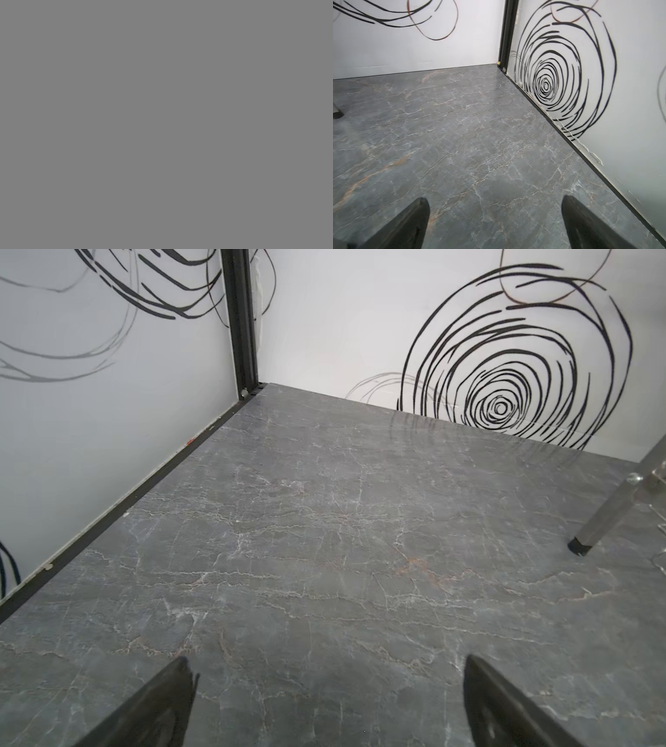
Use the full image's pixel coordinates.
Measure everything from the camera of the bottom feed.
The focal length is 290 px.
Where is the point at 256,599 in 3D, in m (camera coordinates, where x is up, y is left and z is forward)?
(-0.070, 0.057, 0.214)

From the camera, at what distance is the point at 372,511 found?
0.969ft

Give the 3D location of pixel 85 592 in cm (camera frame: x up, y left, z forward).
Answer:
(-6.4, 17.8, 20.6)

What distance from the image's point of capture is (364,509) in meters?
0.29

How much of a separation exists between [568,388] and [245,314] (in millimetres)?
511

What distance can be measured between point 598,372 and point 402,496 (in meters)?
0.36

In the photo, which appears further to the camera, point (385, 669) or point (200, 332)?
point (200, 332)

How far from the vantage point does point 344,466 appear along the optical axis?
0.35m

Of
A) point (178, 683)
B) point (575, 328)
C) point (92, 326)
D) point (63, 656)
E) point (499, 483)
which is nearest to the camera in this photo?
point (178, 683)

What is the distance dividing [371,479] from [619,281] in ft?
1.27

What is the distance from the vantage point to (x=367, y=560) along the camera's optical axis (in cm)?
24.9

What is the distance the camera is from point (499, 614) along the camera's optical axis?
225 mm

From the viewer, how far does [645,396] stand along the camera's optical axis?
423 millimetres

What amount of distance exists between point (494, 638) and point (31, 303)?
426 mm

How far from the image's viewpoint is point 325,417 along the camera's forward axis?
43.3 cm

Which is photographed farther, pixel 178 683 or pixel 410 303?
pixel 410 303

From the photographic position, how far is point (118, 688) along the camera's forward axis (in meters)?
0.17

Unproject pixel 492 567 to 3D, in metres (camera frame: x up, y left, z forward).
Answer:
(-0.058, -0.142, 0.258)

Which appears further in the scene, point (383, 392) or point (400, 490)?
point (383, 392)

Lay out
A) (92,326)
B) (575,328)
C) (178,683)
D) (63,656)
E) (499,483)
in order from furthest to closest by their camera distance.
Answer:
(575,328) → (499,483) → (92,326) → (63,656) → (178,683)

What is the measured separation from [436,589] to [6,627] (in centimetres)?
30.1

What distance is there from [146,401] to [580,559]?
0.49 m

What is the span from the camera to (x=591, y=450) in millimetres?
475
